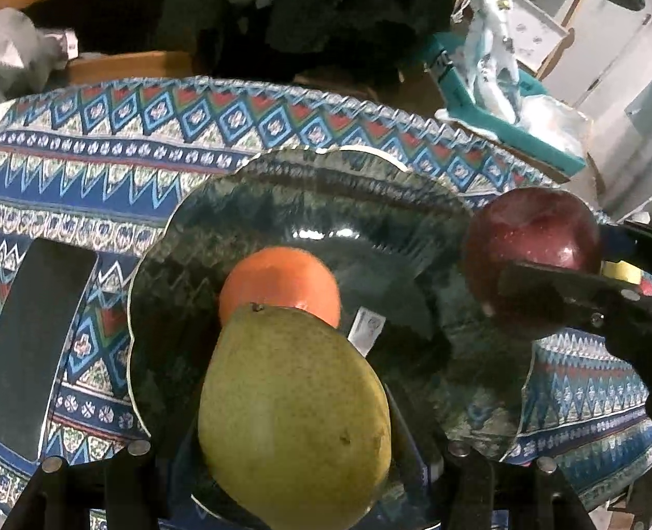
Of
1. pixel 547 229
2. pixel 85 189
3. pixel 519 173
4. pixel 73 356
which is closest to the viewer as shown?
pixel 547 229

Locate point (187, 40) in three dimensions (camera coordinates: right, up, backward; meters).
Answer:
(-0.267, 0.479, -0.494)

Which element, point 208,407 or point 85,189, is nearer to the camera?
point 208,407

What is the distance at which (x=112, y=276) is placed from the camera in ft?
0.623

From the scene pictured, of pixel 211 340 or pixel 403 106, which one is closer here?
pixel 211 340

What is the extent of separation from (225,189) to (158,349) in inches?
4.32

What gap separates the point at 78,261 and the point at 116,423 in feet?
0.392

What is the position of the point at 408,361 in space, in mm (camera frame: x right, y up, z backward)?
(58, -65, -208)

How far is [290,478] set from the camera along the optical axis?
0.062m

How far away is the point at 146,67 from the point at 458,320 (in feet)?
2.420

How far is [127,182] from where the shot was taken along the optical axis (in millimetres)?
215

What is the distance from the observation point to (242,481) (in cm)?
6.5

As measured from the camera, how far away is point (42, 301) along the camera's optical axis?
15.9 cm

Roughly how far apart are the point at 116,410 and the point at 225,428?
143 millimetres

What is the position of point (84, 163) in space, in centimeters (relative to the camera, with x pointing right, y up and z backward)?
(-20.3, 9.5, -20.6)

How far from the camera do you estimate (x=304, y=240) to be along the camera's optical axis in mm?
229

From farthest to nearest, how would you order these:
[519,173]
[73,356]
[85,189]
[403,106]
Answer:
[403,106], [519,173], [85,189], [73,356]

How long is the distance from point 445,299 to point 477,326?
3.1cm

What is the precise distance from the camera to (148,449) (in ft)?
0.205

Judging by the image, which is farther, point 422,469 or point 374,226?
point 374,226

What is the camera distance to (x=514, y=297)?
9.5 cm

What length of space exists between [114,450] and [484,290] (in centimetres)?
21.6

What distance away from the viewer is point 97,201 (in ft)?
0.666
